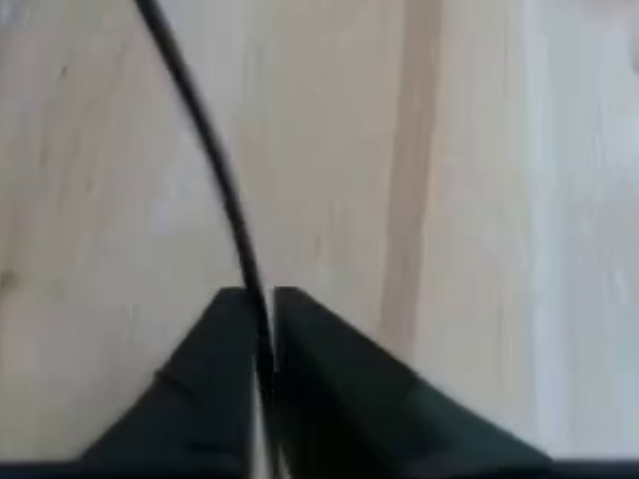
I'd like the distance from the camera to pixel [43, 266]. Round it. Spell it out.
Twelve centimetres.
how far away is pixel [486, 86] from the camera in this shot
Round it. Spell it out.
Twenty centimetres.
How far is pixel [400, 142] from where the picture was taken? Round it. Spell it out.
Eighteen centimetres.
What depth would a depth sensor at the camera report for pixel [33, 405]? Round it. Spell it out.
Twelve centimetres.
Is pixel [563, 321] nearer than 8 centimetres to the camera or not? (yes/no)
No.
